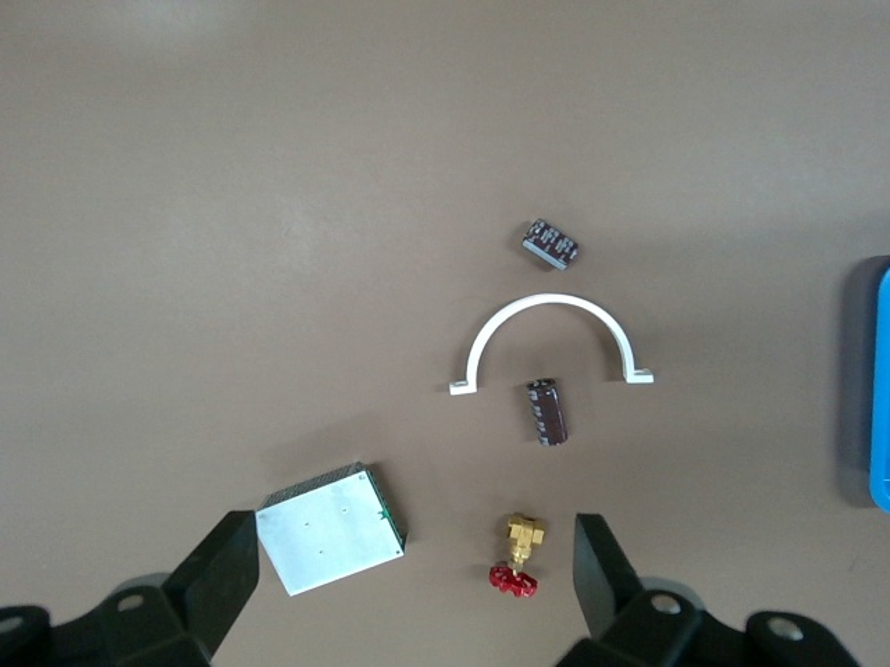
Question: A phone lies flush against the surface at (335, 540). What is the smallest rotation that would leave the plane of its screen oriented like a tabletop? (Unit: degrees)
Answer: 0°

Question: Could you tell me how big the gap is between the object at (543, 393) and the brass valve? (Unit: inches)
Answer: 3.5 inches

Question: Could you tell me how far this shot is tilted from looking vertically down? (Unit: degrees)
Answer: 9°

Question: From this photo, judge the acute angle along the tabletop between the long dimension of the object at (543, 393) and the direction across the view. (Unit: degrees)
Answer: 75°

